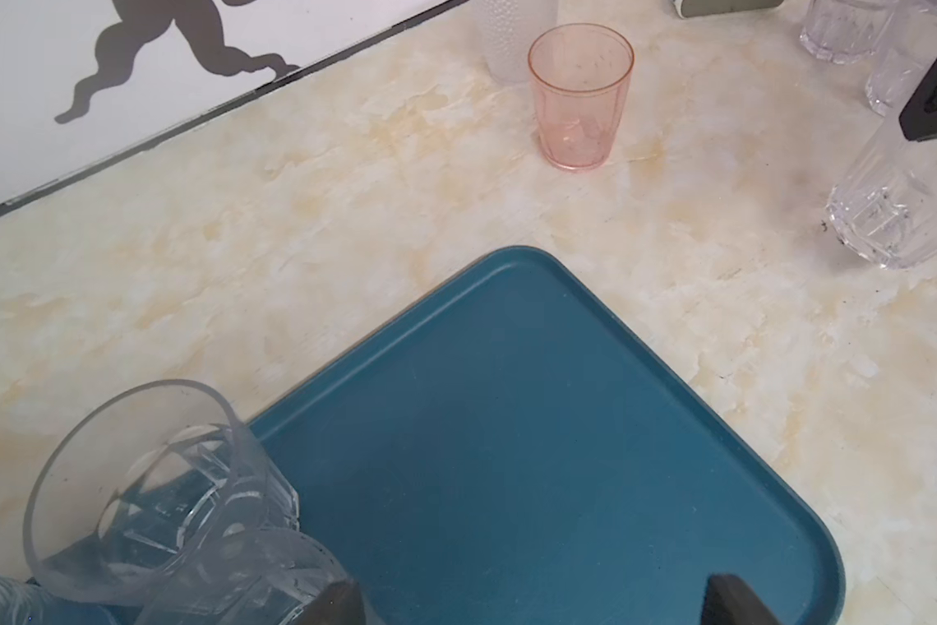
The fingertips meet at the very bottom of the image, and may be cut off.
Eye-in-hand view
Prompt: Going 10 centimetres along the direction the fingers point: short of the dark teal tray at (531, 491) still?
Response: yes

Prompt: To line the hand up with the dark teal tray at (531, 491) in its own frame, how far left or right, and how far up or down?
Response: right by 0.5 centimetres / down by 13.7 centimetres

